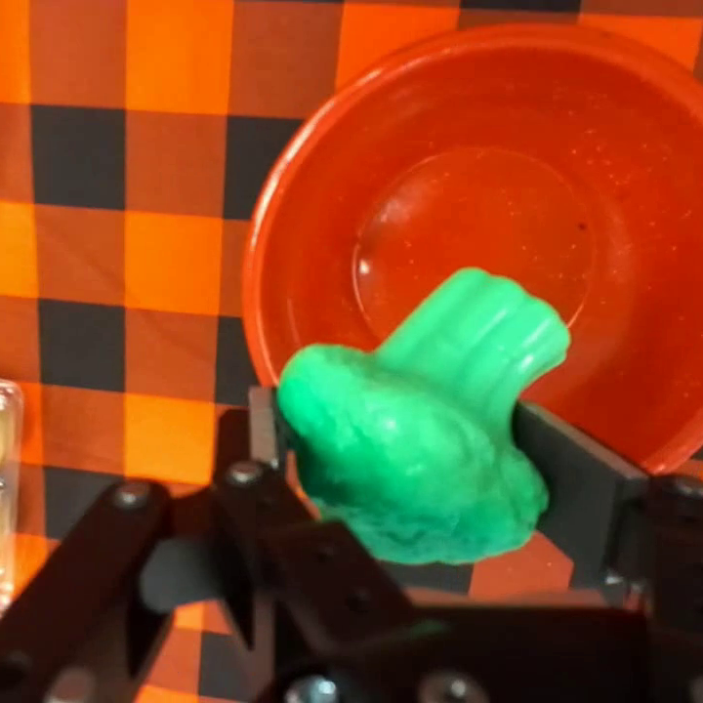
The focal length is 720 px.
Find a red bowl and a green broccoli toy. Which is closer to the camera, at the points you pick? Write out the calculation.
Red bowl: at (676, 215), depth ≈ 23.5 cm
Green broccoli toy: at (412, 459), depth ≈ 13.1 cm
Depths: 13.1 < 23.5
Closer to the camera: green broccoli toy
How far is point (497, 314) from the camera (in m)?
0.145
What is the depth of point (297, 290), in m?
0.259
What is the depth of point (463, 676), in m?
0.076
